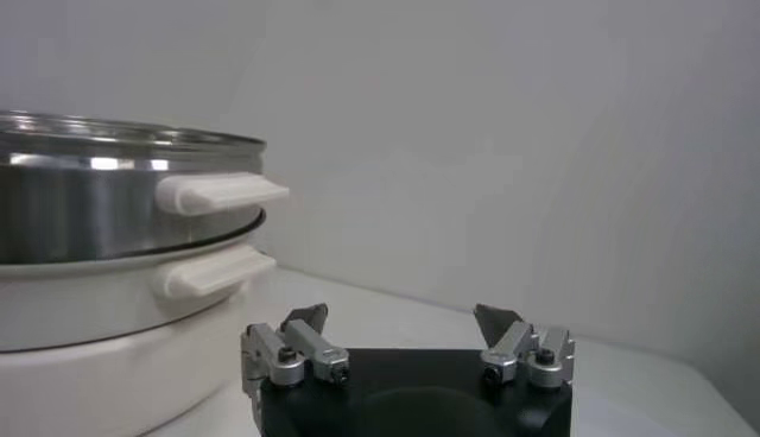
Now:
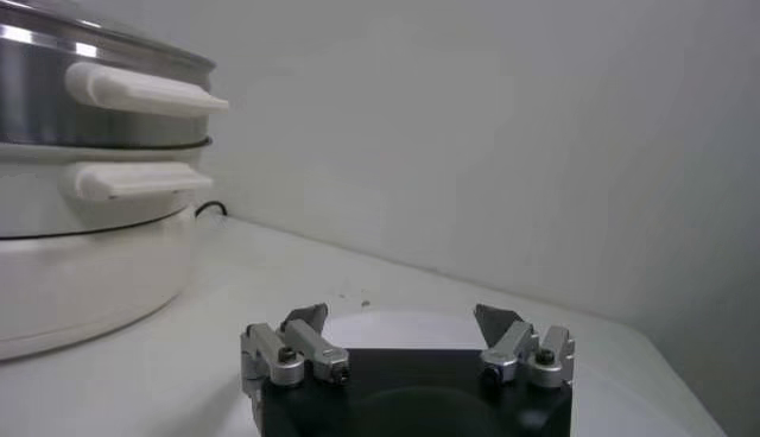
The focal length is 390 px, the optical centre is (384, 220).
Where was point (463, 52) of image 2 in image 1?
[493, 101]
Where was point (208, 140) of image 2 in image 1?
[263, 213]
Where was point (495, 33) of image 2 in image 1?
[524, 82]
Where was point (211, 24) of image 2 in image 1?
[247, 86]
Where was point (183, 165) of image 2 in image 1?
[248, 248]
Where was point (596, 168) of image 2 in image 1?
[634, 206]
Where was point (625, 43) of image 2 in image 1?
[655, 85]
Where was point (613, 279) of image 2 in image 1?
[660, 315]
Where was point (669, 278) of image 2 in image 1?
[719, 313]
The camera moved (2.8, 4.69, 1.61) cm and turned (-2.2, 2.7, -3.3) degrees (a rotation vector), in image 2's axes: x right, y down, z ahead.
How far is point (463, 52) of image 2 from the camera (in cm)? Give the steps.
Same point in image 1: (493, 101)
Lens distortion: small
Without the rotation = (493, 101) rotated by (2.2, -2.7, 3.3) degrees = (482, 92)
Shift in y = 92 − 52 = 40 px
Pixels from centre = 92 − 220 = -128 px
Depth = (focal length × move down − pixels from centre × move ahead) ÷ shift = (390 × 4.69 − (-128) × 1.61) ÷ 40 = (1829.1 − (-206.08)) ÷ 40 = 2035.18 ÷ 40 = 50.9 cm
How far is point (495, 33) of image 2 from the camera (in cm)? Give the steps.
Same point in image 1: (524, 82)
Lens distortion: small
Without the rotation = (524, 82) rotated by (2.2, -2.7, 3.3) degrees = (513, 75)
Shift in y = 75 − 33 = 42 px
Pixels from centre = 75 − 220 = -145 px
Depth = (focal length × move down − pixels from centre × move ahead) ÷ shift = (390 × 4.69 − (-145) × 1.61) ÷ 42 = (1829.1 − (-233.45)) ÷ 42 = 2062.55 ÷ 42 = 49.1 cm
